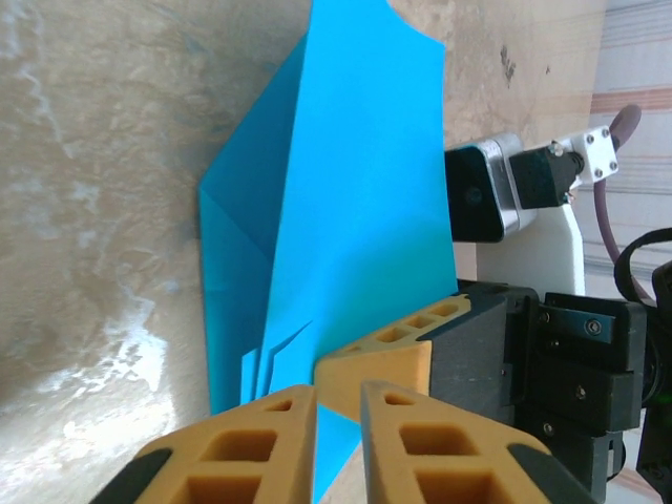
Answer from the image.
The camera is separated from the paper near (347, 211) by 0.136 m.
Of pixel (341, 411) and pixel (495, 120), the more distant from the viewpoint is pixel (495, 120).
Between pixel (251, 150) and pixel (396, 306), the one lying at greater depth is pixel (396, 306).
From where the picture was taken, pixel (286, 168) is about 0.118 m away.
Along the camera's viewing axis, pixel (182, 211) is 0.110 m out.
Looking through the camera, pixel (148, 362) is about 0.109 m away.
